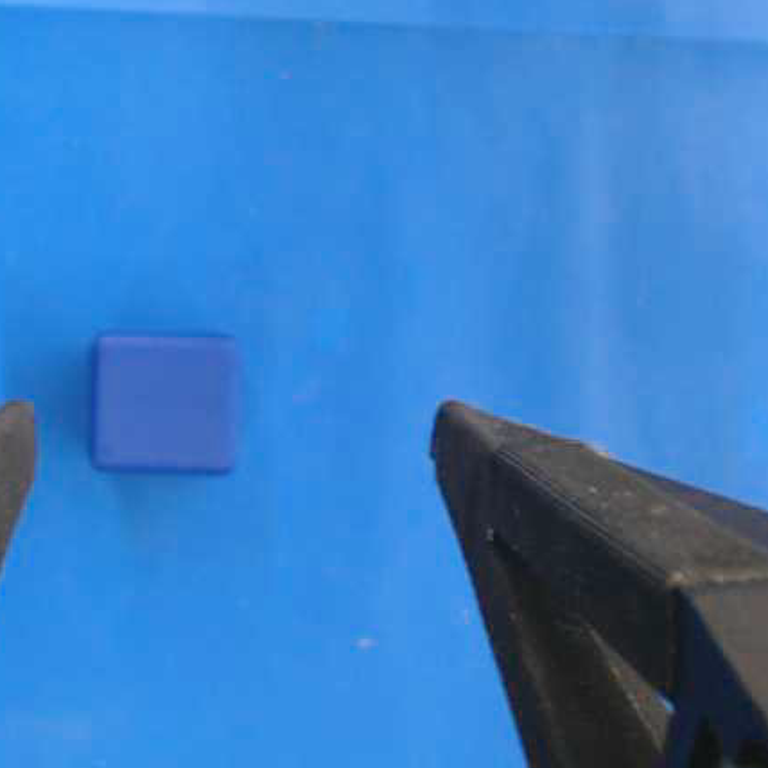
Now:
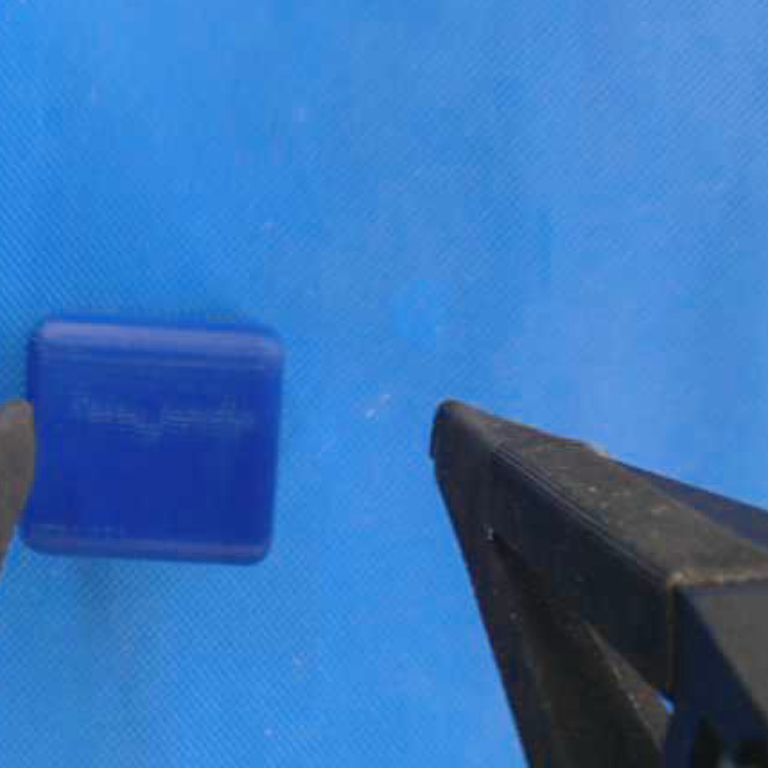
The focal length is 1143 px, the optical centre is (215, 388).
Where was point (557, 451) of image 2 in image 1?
on the gripper
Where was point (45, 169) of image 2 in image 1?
[95, 262]
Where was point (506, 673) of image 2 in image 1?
on the gripper
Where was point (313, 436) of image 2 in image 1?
[261, 421]
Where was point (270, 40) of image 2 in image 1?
[228, 182]
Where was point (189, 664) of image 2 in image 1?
[188, 565]
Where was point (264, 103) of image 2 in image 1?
[226, 219]
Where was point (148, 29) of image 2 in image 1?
[155, 177]
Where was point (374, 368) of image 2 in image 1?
[298, 378]
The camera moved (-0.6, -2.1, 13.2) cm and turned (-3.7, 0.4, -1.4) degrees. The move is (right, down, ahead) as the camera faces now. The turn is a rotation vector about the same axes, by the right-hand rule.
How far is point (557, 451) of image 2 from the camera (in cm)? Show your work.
In image 1: it moves with the camera, so can't triangulate
Depth ≈ 13.2 cm
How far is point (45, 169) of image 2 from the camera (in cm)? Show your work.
In image 1: (95, 262)
Lens distortion: small
Without the rotation = (95, 262) rotated by (3.7, -0.4, 1.4) degrees = (90, 183)
Parallax in x = 90 - 45 = 45 px
Pixels from centre = 90 - 215 = -125 px
Depth = (focal length · move right - pixels from centre · move ahead) / parallax = (1143 · (-0.6) - (-125) · 13.2) / 45 = (-685.8 - (-1650)) / 45 = 964.2 / 45 = 21.4 cm
